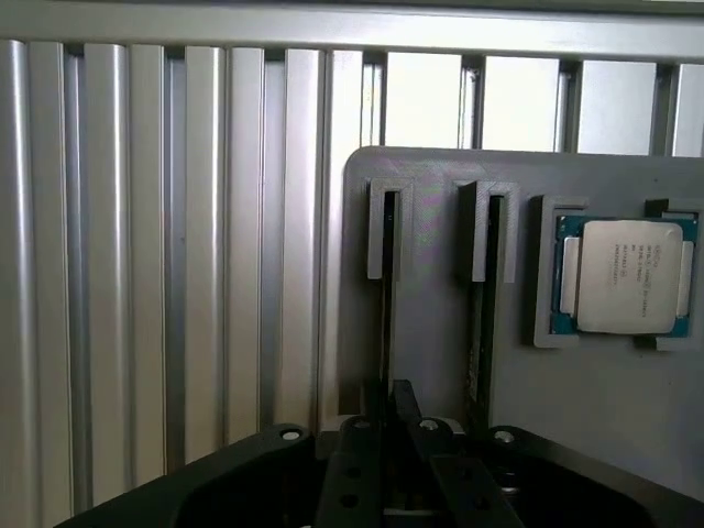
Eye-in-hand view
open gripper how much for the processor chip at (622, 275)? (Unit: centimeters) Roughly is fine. 5 centimeters.
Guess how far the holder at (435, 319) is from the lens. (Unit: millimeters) 173 millimeters.
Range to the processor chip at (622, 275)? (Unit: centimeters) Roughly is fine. 16 centimeters.
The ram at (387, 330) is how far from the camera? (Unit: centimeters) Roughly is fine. 17 centimeters.
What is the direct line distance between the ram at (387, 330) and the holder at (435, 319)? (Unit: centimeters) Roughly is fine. 2 centimeters.
